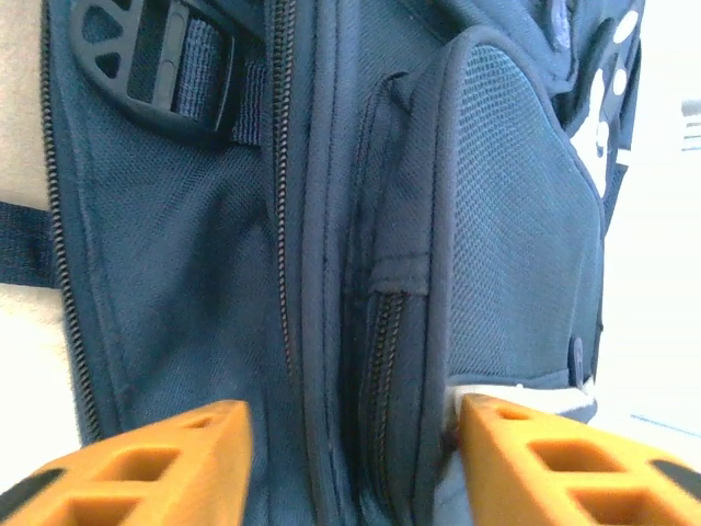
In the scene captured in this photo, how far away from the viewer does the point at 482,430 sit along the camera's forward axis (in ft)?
0.252

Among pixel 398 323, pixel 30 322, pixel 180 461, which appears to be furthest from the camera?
pixel 30 322

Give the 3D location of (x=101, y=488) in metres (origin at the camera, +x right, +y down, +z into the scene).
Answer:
(-0.035, 0.032, 0.060)

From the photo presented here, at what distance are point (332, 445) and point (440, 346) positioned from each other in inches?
1.47

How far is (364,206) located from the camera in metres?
0.095

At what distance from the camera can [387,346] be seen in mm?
96

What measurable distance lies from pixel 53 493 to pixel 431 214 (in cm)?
7.6

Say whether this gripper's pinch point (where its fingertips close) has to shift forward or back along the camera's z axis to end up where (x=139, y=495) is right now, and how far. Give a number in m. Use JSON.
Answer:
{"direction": "back", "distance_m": 0.035}

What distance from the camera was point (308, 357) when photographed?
0.320 ft

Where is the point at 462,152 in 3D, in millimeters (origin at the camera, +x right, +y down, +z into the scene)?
(24, -22, 89)

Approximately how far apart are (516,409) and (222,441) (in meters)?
0.055

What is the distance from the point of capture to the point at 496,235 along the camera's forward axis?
0.337 ft

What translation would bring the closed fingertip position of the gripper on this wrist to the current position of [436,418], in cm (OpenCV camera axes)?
(1.8, -0.1, -0.4)

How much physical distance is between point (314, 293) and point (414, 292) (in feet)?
0.066

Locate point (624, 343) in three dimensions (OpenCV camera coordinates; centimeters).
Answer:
(36.6, 10.9, 55.5)

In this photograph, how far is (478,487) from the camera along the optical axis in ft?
0.263

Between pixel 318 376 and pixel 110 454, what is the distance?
4.4 centimetres

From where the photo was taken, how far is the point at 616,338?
52.9 centimetres

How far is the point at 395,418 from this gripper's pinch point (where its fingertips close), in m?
0.011

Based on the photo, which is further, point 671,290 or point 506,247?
point 671,290

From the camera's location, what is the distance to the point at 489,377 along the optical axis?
0.103 m

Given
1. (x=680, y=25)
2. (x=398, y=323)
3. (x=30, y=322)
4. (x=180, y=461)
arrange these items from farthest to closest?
1. (x=680, y=25)
2. (x=30, y=322)
3. (x=398, y=323)
4. (x=180, y=461)

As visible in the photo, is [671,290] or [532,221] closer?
[532,221]

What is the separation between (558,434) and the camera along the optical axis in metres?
0.071

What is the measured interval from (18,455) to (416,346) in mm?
139

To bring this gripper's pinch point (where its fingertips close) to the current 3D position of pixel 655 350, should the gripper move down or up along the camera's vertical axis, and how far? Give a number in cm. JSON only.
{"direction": "down", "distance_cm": 10.5}

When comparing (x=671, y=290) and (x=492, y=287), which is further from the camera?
(x=671, y=290)
